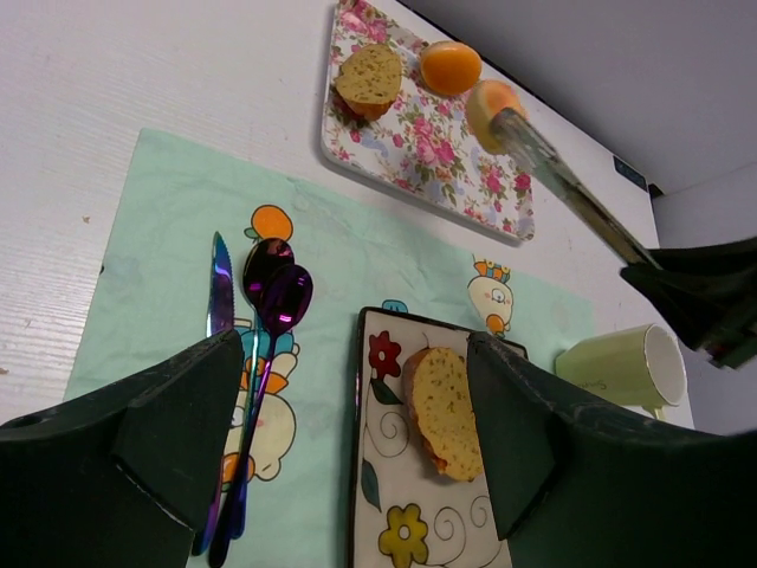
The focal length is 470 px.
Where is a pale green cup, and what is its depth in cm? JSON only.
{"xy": [632, 367], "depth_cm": 45.3}
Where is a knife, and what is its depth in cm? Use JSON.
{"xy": [221, 281], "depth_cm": 34.2}
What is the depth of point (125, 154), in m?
0.328
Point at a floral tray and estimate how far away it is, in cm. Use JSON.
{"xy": [419, 148], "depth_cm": 50.4}
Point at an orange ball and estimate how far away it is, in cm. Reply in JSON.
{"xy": [451, 65], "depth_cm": 51.4}
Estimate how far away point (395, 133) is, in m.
0.489
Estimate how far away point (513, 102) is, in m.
0.368
